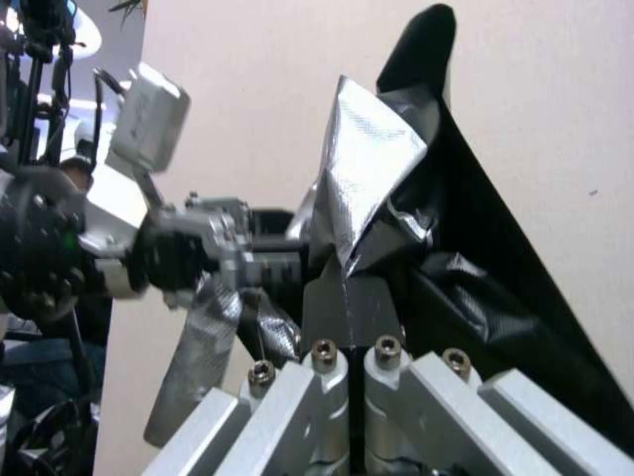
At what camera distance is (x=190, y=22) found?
58.3 centimetres

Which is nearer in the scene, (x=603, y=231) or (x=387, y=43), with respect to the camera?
(x=603, y=231)

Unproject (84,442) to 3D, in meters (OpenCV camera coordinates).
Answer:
(-0.565, 0.364, 0.769)

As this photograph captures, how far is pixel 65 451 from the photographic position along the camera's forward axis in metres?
0.754

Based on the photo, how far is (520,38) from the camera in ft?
0.982

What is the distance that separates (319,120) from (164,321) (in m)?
0.371

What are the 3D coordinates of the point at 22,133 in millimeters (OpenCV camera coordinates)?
(-827, -227, 890)

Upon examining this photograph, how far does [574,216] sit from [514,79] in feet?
0.355

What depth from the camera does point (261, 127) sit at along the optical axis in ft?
1.537

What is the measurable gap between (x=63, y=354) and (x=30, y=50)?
0.654 m

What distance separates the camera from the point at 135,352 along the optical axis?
585mm

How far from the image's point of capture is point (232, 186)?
0.489m

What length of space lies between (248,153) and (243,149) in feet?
0.040

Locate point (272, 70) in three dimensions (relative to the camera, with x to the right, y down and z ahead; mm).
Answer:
(-66, -187, 466)

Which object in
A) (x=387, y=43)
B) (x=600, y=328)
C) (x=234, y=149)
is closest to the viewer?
(x=600, y=328)

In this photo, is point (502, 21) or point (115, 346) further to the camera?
point (115, 346)

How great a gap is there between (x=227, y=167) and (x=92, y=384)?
78.2 centimetres

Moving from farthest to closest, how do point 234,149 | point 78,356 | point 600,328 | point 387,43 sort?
1. point 78,356
2. point 234,149
3. point 387,43
4. point 600,328

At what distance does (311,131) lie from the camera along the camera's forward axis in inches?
16.54

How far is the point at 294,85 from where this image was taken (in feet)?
1.446

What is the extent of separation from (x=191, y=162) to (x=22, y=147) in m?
0.704

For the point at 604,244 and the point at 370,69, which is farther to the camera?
the point at 370,69

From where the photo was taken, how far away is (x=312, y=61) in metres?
0.428
